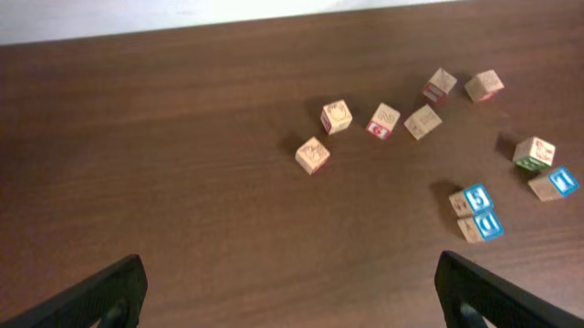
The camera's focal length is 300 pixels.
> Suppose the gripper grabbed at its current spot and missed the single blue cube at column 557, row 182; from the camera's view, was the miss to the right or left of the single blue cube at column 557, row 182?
left
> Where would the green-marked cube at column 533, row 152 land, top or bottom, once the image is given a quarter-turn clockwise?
bottom
